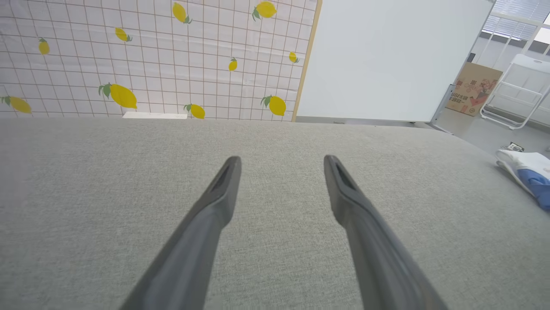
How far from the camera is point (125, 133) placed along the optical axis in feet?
0.957

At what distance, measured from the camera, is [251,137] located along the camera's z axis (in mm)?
332

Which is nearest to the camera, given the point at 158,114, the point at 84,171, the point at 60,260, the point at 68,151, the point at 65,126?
the point at 60,260

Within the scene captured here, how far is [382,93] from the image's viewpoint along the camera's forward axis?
48.80 inches

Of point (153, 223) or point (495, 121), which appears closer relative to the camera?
point (153, 223)

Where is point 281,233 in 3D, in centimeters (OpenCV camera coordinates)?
(0.5, 8.0, 19.2)

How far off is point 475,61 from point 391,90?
239.0 cm

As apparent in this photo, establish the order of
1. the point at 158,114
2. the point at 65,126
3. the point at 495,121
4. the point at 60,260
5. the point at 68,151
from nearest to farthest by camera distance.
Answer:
the point at 60,260 < the point at 68,151 < the point at 65,126 < the point at 158,114 < the point at 495,121

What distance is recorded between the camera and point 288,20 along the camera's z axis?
0.753 m

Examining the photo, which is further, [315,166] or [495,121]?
[495,121]

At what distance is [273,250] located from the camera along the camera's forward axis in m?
0.178

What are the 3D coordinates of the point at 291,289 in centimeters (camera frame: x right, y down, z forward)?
(1.2, 10.7, 15.5)

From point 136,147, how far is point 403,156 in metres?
0.416

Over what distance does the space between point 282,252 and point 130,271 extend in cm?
11.5

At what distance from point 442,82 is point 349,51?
76.4cm

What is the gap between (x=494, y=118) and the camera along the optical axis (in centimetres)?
231.7

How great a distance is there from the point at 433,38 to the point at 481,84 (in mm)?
1614

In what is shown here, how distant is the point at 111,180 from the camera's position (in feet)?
0.690

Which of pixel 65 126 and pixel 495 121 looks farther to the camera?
pixel 495 121

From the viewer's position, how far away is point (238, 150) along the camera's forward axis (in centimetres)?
29.4

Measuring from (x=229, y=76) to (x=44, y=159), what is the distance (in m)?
0.656

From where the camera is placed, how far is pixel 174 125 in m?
0.338

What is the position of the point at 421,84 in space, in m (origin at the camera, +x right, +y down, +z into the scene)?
(0.906, -0.388, 1.284)
